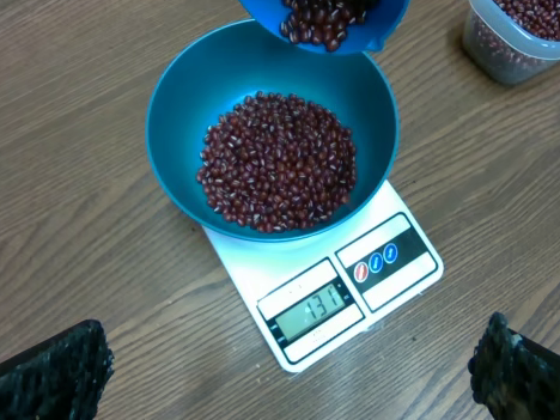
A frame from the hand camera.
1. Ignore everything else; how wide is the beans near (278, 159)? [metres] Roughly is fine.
About 0.13 metres.
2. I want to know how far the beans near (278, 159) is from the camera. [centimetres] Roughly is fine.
Close to 30 centimetres.
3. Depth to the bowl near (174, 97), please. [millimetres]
282 millimetres or so.
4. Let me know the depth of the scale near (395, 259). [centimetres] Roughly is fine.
Close to 32 centimetres.
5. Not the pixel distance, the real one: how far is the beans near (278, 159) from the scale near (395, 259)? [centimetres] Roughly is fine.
Just about 12 centimetres.
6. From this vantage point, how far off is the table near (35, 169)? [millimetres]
Roughly 359 millimetres.
